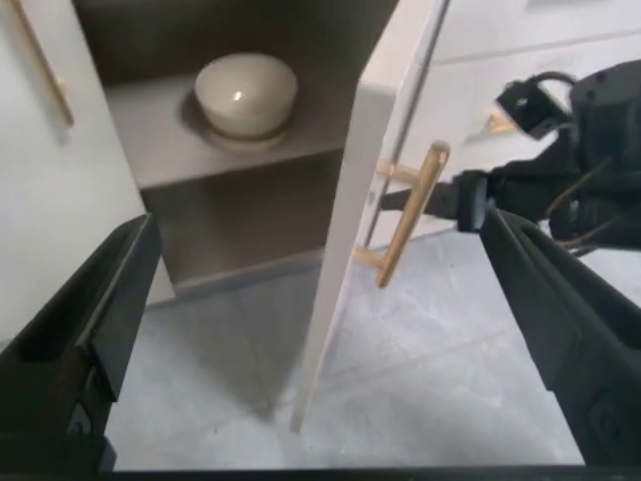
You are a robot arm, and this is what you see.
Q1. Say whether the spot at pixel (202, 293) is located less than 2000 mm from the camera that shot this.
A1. yep

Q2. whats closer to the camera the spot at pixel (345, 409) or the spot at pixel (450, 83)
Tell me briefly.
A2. Looks like the spot at pixel (450, 83).

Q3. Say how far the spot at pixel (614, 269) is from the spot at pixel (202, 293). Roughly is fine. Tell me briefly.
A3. About 904 mm, straight-line.

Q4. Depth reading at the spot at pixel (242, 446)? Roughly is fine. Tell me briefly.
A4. About 710 mm.

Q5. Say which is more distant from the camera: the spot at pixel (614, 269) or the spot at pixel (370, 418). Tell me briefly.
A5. It's the spot at pixel (614, 269).

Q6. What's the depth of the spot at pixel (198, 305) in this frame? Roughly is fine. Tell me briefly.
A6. The spot at pixel (198, 305) sits about 811 mm away.

